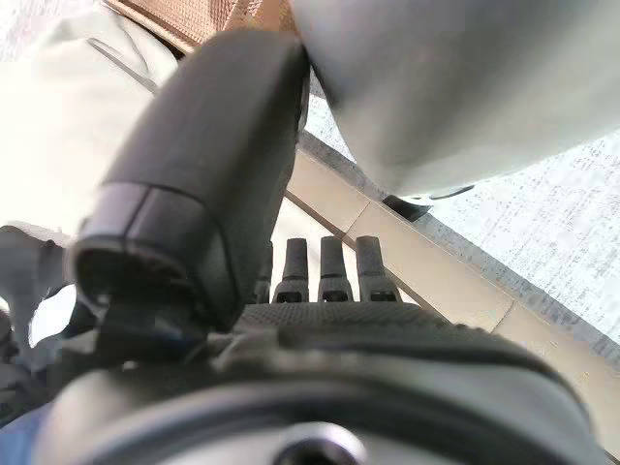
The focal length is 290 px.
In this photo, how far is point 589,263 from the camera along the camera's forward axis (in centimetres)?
59.3

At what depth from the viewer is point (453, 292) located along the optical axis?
0.752 meters

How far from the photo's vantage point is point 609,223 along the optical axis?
55.0 cm

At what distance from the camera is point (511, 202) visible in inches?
24.69

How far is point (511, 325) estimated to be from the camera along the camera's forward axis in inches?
27.63

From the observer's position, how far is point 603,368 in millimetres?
636

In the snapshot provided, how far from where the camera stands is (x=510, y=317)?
0.704 m

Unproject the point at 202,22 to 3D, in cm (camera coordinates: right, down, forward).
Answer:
(-17.1, -42.6, 60.0)

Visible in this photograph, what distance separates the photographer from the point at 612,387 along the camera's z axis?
2.061ft

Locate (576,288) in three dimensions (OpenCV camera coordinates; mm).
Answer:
(624, 124, 622)

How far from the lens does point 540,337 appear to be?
2.236 feet

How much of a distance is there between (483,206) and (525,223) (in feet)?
0.278

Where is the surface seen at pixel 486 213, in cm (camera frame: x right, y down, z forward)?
(45.0, -3.8, 65.9)
